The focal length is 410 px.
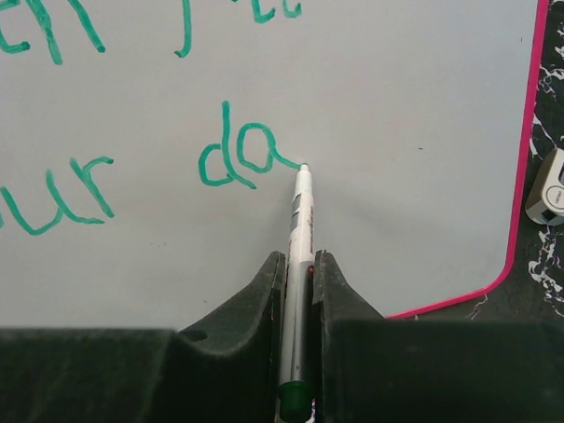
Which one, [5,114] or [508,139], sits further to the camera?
[508,139]

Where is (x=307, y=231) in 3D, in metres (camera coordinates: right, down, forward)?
(0.010, 0.008, 0.157)

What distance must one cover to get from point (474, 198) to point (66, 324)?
0.243m

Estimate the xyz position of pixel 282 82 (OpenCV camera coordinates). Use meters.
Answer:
(0.000, -0.059, 0.186)

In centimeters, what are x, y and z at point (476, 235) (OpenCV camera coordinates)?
(12.4, 1.5, 24.6)

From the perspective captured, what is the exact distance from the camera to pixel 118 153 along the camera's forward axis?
0.191 m

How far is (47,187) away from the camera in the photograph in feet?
0.645

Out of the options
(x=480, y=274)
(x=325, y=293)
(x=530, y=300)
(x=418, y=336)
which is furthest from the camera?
(x=530, y=300)

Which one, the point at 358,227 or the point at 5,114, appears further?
the point at 358,227

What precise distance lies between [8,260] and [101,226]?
48 millimetres

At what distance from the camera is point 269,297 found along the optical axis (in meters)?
0.096

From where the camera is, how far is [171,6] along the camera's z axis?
16.7cm

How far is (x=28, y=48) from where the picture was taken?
169mm

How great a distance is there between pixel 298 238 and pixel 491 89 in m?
0.136

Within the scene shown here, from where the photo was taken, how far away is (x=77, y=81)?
17.5 cm

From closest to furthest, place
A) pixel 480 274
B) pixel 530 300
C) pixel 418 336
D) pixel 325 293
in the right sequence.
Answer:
pixel 418 336 < pixel 325 293 < pixel 480 274 < pixel 530 300

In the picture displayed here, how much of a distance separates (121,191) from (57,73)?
5.6 cm

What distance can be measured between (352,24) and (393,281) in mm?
154

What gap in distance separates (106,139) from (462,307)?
0.260 meters

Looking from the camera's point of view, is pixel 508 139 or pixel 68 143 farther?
pixel 508 139

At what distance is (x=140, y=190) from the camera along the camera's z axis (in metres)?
0.202

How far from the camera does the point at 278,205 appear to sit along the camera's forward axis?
0.705 ft

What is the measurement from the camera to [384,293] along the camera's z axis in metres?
0.256
